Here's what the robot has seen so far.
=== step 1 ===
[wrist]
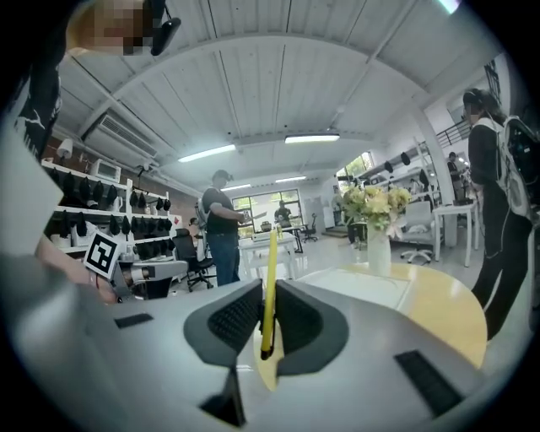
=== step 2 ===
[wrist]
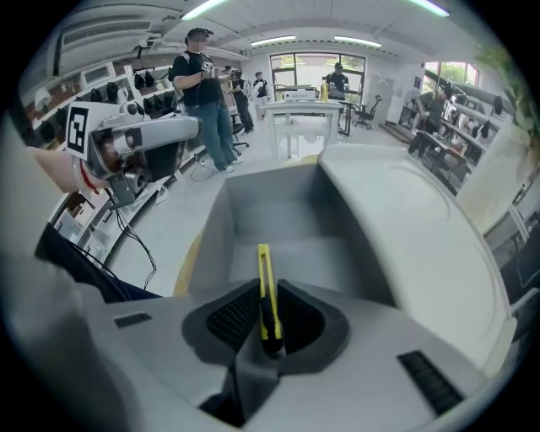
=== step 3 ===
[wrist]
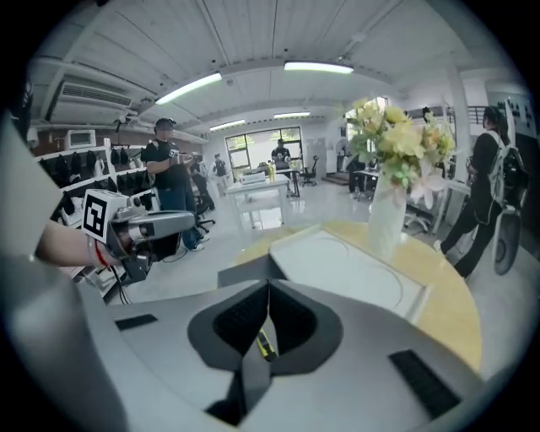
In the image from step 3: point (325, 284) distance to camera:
16cm.
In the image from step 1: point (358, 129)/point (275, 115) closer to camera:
Point (275, 115).
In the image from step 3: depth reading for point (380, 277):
14cm.
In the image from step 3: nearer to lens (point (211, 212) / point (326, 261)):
Point (326, 261).
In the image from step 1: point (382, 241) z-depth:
30cm.
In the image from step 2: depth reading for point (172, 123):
10cm.
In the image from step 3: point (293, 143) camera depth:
446cm.
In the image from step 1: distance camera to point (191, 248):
229cm.
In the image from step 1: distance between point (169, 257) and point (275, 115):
366cm.
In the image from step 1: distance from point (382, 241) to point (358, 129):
373cm.
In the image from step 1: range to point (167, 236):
228cm.
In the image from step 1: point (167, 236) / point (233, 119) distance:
274cm.
